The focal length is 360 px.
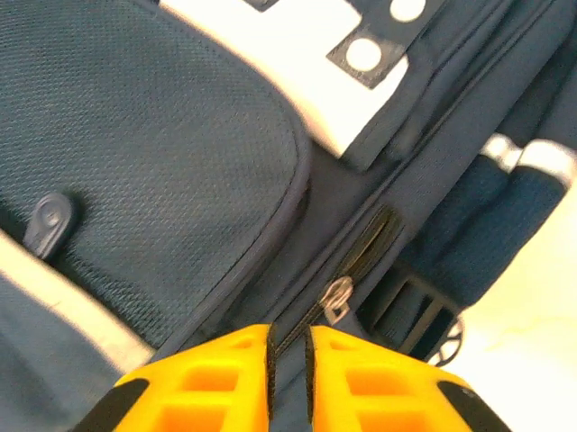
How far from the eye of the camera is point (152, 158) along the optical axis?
0.12 metres

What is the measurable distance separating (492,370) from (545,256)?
0.08 meters

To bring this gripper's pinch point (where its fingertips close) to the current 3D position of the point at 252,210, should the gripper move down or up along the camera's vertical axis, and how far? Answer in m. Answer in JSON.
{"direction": "up", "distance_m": 0.036}

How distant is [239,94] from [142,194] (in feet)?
0.17

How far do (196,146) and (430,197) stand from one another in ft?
0.32

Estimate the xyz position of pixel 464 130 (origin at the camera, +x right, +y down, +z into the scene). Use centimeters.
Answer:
(7.8, -3.8, 15.5)

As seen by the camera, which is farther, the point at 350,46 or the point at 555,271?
the point at 555,271

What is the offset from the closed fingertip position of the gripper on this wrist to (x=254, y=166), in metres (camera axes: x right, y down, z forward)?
(-0.012, -0.051, 0.030)

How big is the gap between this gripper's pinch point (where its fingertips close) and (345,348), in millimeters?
21

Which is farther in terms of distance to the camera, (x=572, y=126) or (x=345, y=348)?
(x=572, y=126)

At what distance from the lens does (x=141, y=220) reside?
0.12 metres

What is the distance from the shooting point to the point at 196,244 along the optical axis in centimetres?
11.7

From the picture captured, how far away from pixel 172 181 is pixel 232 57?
0.06 meters

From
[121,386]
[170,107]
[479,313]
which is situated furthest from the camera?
[479,313]

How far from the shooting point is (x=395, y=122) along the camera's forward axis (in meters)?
0.14

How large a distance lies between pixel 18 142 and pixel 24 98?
19 millimetres

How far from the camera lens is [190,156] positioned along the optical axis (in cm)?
12.5

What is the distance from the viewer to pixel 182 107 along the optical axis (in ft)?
0.43

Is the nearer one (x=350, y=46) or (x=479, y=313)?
(x=350, y=46)

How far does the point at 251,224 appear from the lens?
11.8 centimetres

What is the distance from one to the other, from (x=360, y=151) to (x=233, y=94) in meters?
0.05

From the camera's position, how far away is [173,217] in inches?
4.69

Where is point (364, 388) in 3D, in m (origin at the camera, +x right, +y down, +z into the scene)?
(0.016, 0.036, 0.073)

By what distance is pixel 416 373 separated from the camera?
66mm

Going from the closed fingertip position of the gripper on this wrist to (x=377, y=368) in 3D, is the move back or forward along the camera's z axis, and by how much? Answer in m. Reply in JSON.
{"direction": "back", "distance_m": 0.023}

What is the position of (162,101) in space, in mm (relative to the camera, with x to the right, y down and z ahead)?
(-46, -43, 131)

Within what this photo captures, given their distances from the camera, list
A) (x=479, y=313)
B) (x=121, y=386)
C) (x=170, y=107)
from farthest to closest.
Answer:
1. (x=479, y=313)
2. (x=170, y=107)
3. (x=121, y=386)
